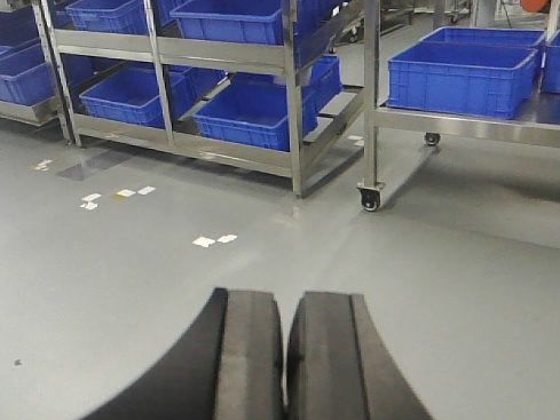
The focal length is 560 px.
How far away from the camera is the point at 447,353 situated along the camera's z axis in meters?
1.374

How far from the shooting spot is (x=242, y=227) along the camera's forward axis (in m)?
1.994

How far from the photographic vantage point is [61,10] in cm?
260.9

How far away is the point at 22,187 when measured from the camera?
7.946 ft

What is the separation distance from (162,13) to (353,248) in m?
1.308

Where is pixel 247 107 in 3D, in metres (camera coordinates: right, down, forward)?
(-0.143, -0.455, 2.486)

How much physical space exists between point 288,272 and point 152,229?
1.896ft

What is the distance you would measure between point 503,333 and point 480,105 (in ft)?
2.365

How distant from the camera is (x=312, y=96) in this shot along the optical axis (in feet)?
7.445

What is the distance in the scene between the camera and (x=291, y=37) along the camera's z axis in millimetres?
1891

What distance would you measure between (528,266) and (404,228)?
400 mm

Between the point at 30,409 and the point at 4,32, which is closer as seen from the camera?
the point at 30,409

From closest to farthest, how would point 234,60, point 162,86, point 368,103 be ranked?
1. point 368,103
2. point 234,60
3. point 162,86

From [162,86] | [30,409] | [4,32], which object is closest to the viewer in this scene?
[30,409]

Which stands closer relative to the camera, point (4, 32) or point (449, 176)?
point (449, 176)

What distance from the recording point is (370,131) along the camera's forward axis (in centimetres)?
190.8

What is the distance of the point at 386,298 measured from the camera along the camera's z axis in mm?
1578

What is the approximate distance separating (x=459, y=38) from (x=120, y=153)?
1579mm

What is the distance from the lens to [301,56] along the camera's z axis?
6.558ft

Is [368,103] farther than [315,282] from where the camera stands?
Yes

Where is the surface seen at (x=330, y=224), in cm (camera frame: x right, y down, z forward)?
(17.3, 5.1, 197.0)

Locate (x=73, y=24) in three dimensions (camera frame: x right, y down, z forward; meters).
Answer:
(-0.938, -0.844, 2.567)

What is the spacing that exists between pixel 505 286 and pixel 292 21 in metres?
1.059
